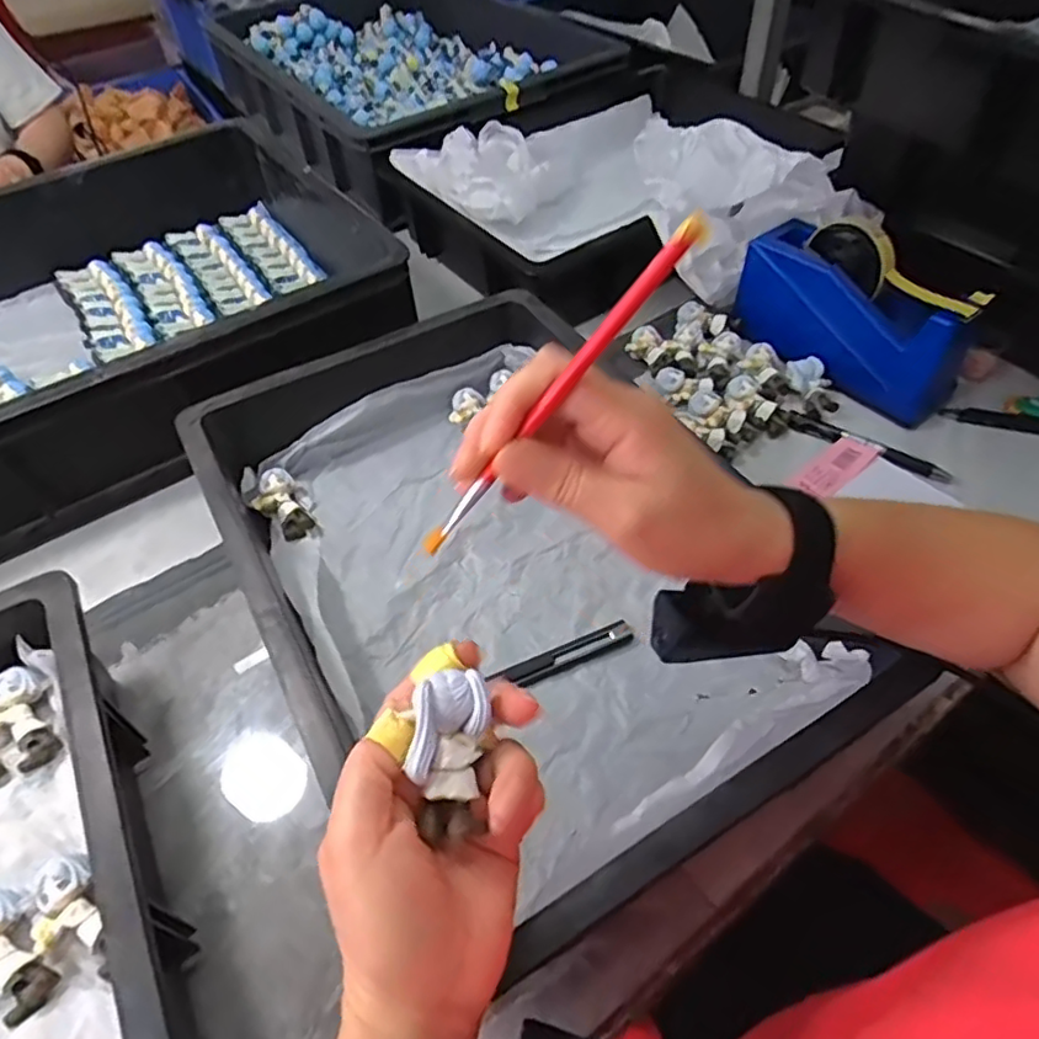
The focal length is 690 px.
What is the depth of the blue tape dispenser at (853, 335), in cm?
57.6
